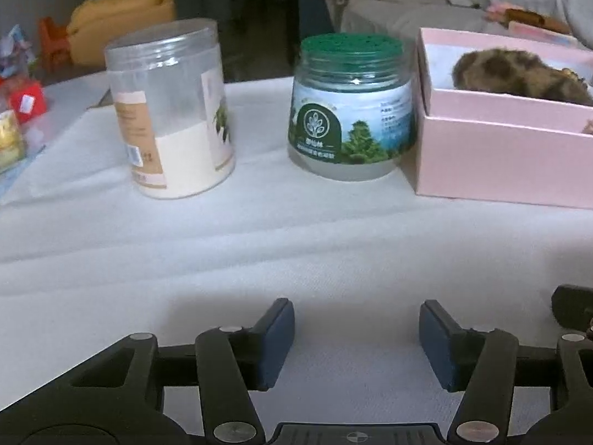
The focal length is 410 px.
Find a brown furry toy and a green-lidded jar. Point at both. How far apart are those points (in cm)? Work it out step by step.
Brown furry toy: pixel (520, 74), depth ~ 25.1 cm
Green-lidded jar: pixel (352, 128), depth ~ 23.6 cm
Offset across the image ~ 12.1 cm
Depth offset = 25.1 - 23.6 = 1.5 cm
Distance = sqrt(offset across the image**2 + depth offset**2) = sqrt(12.1**2 + 1.5**2) = 12.2 cm
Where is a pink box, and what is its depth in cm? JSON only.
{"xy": [484, 146], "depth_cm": 22.6}
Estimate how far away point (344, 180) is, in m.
0.261
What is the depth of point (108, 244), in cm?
20.7
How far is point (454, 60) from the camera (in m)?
0.377
